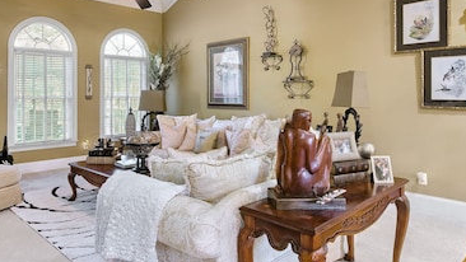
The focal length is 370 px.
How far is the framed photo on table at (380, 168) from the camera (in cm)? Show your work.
Edge pixels: (382, 155), (382, 184)
True size: about 19.7 cm
Size in pixels = 184 - 155 = 29 px
Distance from the camera = focal length * true size / size in pixels = 370 * 19.7 / 29 = 251.3 cm
